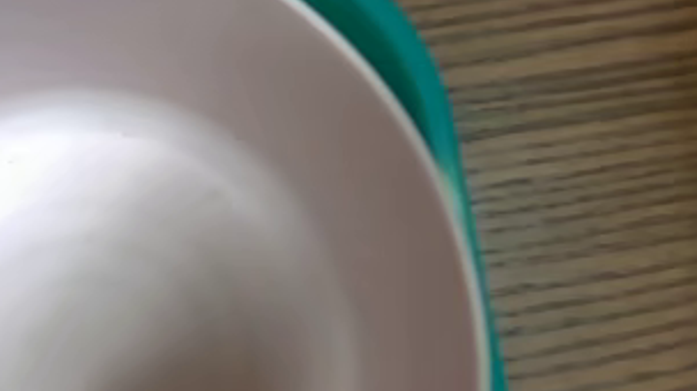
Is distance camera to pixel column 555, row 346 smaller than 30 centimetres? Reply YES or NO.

YES

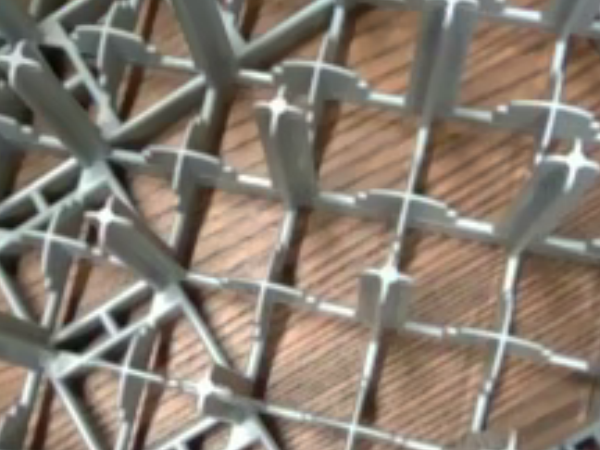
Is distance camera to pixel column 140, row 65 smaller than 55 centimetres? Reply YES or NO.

YES

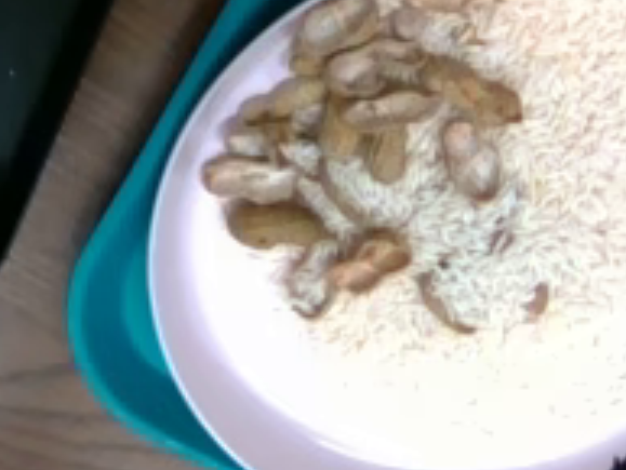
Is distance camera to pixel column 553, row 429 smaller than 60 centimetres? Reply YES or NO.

YES

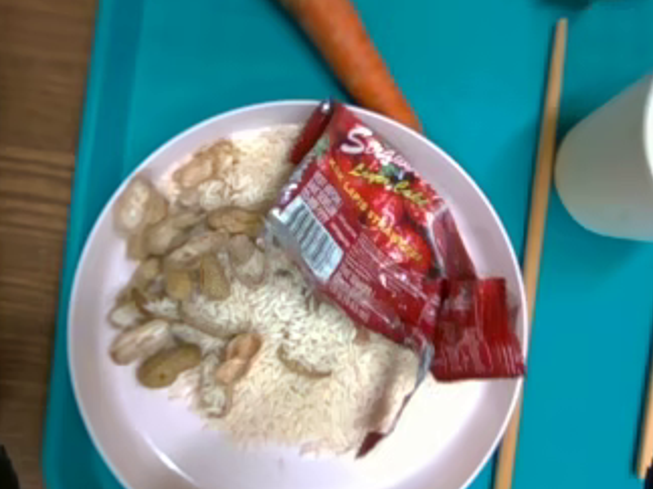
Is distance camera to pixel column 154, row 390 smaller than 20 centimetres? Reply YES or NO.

NO

